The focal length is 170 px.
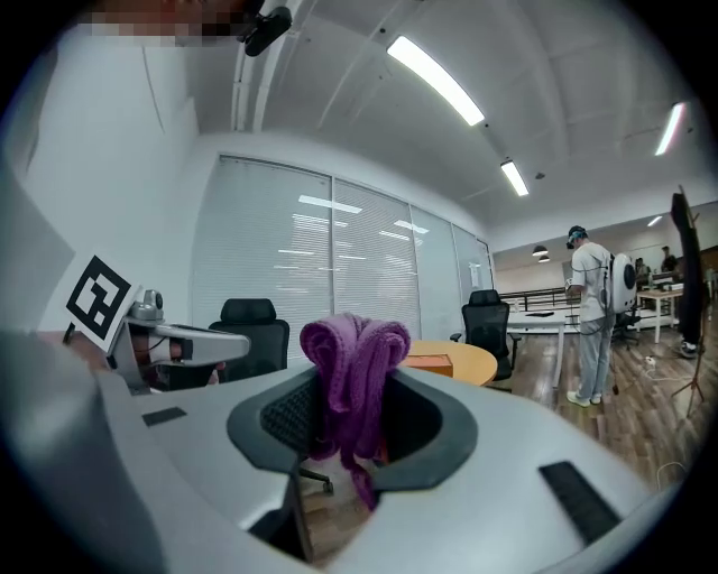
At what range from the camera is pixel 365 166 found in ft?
6.008

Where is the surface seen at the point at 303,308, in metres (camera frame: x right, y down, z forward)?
(-0.440, 0.198, 1.315)

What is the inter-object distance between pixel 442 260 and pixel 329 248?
1763mm

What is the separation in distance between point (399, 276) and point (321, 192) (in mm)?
1213

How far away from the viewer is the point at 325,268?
1.453 meters

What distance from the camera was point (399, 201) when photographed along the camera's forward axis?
205.6cm

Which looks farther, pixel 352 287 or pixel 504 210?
pixel 504 210

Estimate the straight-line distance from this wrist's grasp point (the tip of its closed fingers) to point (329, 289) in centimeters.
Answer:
136.2

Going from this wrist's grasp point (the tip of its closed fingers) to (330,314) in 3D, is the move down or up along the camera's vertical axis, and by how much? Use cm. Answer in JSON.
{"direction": "down", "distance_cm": 20.6}

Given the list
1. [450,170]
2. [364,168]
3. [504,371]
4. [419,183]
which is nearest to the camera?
[504,371]

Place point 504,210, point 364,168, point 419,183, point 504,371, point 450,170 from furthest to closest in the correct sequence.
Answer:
point 504,210 → point 450,170 → point 419,183 → point 364,168 → point 504,371

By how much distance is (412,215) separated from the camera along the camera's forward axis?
7.029 ft

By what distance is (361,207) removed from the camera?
1.732 m

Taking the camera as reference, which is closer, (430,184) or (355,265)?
(355,265)

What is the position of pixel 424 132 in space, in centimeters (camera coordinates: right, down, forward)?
(103.3, -236.4, 202.2)

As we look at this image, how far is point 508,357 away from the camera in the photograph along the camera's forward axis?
1.343 m

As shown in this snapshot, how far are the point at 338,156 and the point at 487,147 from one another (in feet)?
8.785

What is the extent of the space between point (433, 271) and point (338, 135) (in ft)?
7.124

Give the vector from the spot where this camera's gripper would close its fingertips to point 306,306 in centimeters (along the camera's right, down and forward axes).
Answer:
(-40.9, 12.9, 122.4)

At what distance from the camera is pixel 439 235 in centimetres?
242.3

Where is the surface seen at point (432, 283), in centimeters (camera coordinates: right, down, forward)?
(99.7, -1.4, 217.5)

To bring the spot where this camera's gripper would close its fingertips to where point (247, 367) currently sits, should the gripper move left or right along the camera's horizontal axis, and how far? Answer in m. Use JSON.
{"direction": "left", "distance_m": 0.687}

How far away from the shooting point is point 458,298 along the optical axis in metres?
2.507

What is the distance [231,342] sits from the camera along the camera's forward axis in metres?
0.156

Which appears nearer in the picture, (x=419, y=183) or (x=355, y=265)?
(x=355, y=265)

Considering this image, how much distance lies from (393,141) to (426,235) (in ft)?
5.316

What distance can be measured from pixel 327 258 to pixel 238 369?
1077mm
